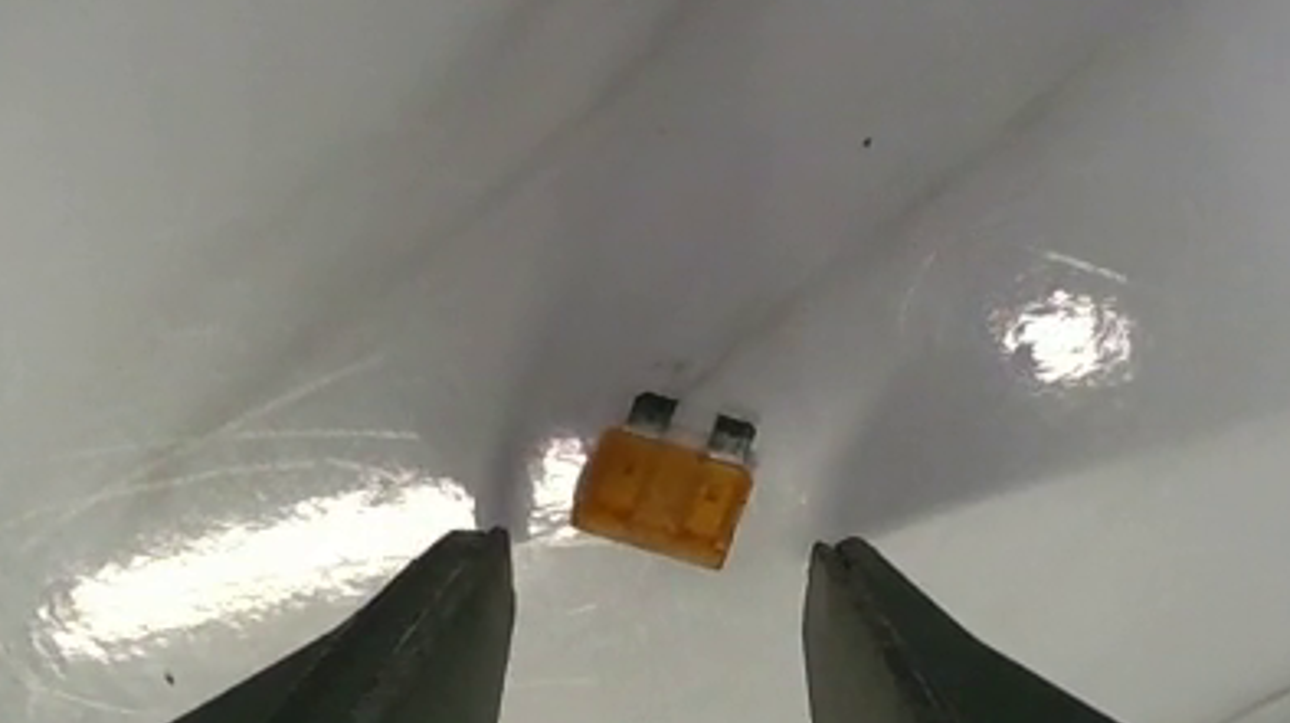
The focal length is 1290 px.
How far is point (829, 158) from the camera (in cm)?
13.5
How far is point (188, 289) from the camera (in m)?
0.142
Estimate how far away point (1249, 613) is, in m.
0.163
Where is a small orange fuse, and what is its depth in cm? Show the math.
Position in the image: (666, 495)
Opposite edges: (589, 454), (746, 500)
Span in pixels = sqrt((746 - 589)^2 + (500 - 454)^2) = 164 px
Physical span: about 1.9 cm
Depth = focal length * physical span / span in pixels = 1290 * 1.9 / 164 = 14.9 cm
